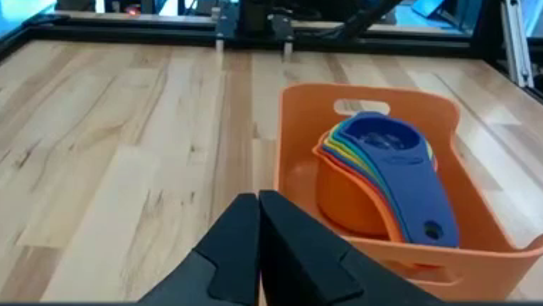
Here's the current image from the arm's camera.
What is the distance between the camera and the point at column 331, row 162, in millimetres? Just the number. 343
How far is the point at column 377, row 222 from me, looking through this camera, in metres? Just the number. 0.326
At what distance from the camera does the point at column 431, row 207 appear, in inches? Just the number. 12.1
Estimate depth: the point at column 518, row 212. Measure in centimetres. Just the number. 41.5
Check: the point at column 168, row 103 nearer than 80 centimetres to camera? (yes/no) yes
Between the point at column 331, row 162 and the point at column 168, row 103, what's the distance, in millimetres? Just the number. 293
